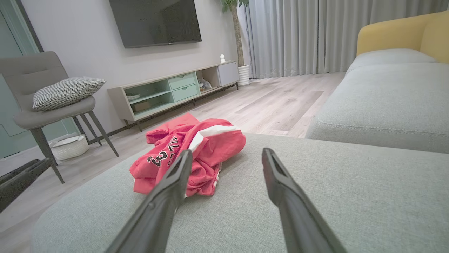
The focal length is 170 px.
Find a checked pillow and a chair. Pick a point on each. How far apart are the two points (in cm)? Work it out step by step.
Checked pillow: pixel (66, 92), depth ≈ 115.8 cm
Chair: pixel (32, 70), depth ≈ 124.2 cm
Offset in the image plane ≈ 43.0 cm
Depth offset = 124.2 - 115.8 = 8.4 cm
Distance = sqrt(offset in the image plane^2 + depth offset^2) = sqrt(43.0^2 + 8.4^2) = 43.8 cm
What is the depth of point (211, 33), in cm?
289.7
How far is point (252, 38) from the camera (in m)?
3.61
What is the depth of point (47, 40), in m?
1.47
